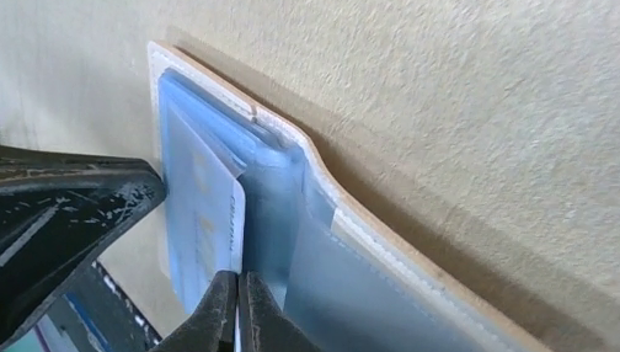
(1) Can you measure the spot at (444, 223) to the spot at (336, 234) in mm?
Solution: 30 mm
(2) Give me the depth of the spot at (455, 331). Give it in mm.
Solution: 119 mm
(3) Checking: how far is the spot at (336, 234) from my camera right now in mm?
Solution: 139 mm
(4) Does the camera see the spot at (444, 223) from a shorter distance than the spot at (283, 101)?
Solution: yes
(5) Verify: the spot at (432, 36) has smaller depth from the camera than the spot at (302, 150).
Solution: yes
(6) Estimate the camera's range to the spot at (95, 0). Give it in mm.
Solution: 215 mm
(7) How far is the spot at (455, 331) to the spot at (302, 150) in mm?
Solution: 57 mm
